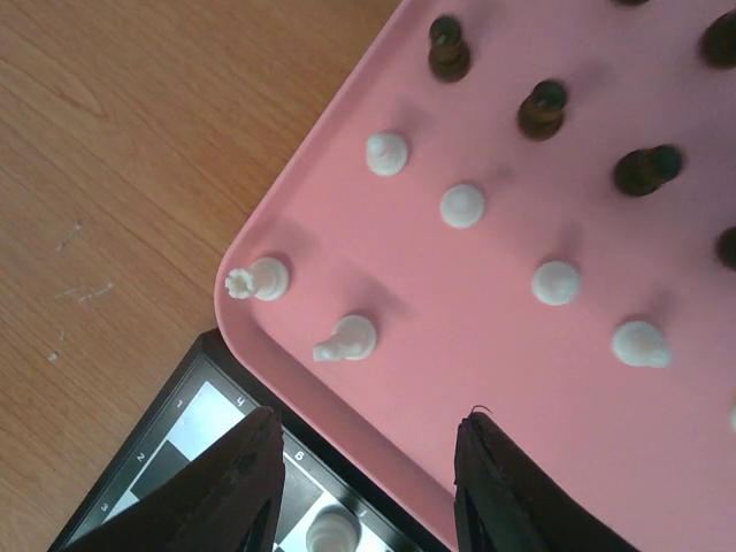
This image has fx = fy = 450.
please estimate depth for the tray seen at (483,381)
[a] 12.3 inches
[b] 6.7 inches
[b]
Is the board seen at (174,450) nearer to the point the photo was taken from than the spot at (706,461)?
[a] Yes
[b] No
[b]
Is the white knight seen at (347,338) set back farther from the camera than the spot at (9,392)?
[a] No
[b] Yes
[a]
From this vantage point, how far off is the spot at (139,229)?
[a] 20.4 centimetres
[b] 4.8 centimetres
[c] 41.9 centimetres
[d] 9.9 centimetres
[a]
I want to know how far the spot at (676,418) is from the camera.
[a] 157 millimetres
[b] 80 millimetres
[a]
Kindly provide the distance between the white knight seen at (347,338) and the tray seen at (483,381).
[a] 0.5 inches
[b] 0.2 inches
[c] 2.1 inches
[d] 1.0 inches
[c]
